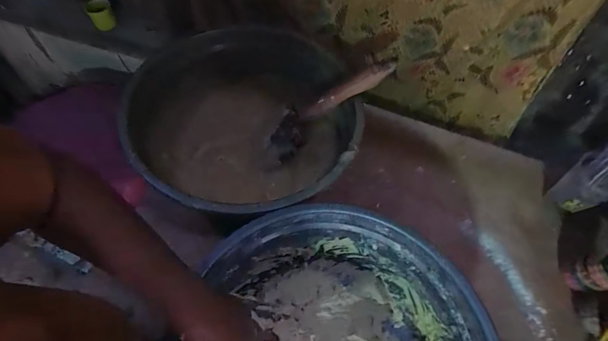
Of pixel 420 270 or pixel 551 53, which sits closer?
pixel 420 270

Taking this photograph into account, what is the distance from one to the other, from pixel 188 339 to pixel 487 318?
37.8 centimetres

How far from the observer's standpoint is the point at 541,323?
23.16 inches

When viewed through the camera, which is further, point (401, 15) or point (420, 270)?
point (401, 15)

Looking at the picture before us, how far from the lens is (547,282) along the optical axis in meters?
0.606

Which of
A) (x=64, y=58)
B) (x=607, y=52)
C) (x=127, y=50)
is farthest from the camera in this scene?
(x=64, y=58)

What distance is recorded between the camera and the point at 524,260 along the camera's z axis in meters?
0.630

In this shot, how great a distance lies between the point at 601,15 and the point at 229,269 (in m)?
0.808

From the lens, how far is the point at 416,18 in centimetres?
67.6

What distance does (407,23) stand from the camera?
0.693 m

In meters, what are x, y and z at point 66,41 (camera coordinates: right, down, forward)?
(-0.898, -0.489, 1.294)

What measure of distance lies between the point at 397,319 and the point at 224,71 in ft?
2.032

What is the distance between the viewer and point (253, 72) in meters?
0.789

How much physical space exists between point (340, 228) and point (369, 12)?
462 millimetres

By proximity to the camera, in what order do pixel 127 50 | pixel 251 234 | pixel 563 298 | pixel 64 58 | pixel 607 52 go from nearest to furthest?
1. pixel 251 234
2. pixel 563 298
3. pixel 607 52
4. pixel 127 50
5. pixel 64 58

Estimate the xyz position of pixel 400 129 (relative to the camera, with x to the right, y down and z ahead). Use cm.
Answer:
(22.2, -9.4, 78.5)

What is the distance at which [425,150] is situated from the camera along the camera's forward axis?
76.5 centimetres

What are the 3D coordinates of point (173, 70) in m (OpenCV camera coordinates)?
(-0.284, -0.217, 0.742)

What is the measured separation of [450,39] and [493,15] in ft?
0.268

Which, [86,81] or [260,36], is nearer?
[260,36]

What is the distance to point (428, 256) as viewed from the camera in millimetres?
487

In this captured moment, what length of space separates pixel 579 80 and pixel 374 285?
667 mm

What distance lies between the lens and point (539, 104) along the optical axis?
33.84 inches
